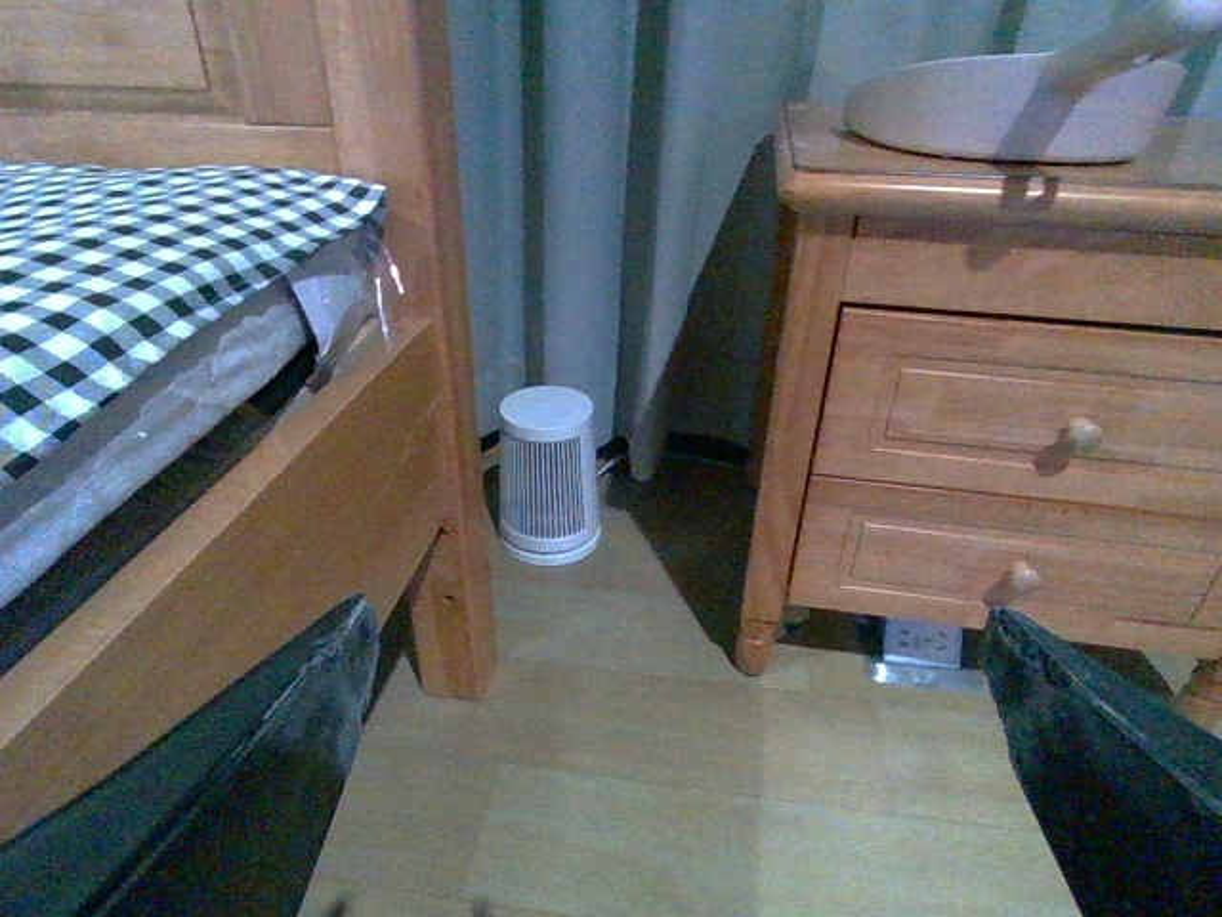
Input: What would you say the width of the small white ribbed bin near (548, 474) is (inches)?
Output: Best guess: 4.6 inches.
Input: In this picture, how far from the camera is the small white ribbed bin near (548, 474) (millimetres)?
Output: Roughly 877 millimetres.
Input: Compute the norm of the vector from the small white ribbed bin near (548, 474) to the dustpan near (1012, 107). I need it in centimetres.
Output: Around 56.3 centimetres.
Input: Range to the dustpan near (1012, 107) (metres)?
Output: Around 0.496 metres.
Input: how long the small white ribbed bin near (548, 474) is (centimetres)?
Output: About 21.5 centimetres.
